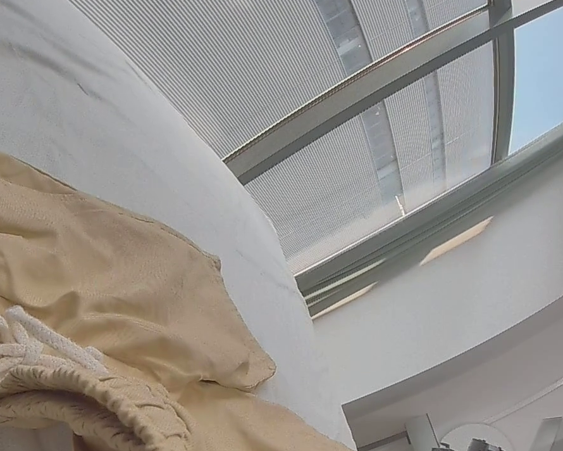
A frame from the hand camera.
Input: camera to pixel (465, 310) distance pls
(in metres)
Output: 1.914
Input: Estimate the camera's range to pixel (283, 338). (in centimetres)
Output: 76.5
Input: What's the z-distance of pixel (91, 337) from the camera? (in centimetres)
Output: 17.1
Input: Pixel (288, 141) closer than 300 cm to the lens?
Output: yes
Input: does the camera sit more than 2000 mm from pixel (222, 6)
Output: no
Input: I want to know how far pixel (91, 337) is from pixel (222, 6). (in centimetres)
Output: 125.6
